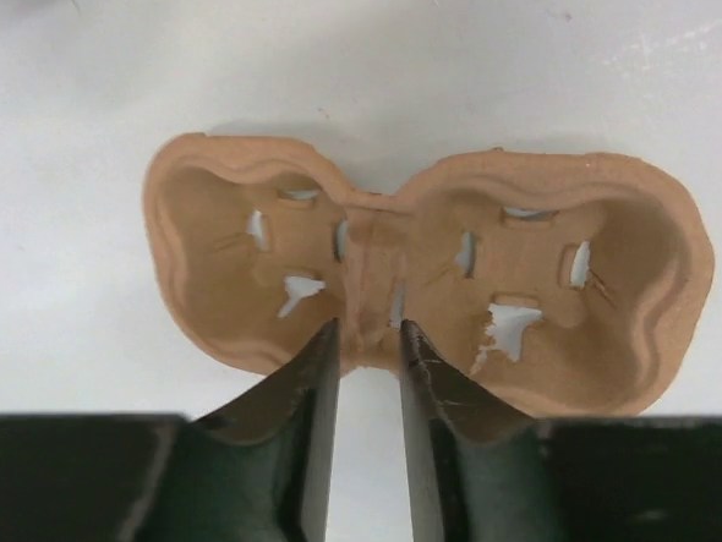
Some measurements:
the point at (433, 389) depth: 8.9 cm
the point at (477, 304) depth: 20.6 cm
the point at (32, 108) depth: 25.8 cm
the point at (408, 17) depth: 17.7 cm
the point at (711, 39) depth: 14.9 cm
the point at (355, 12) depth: 18.3 cm
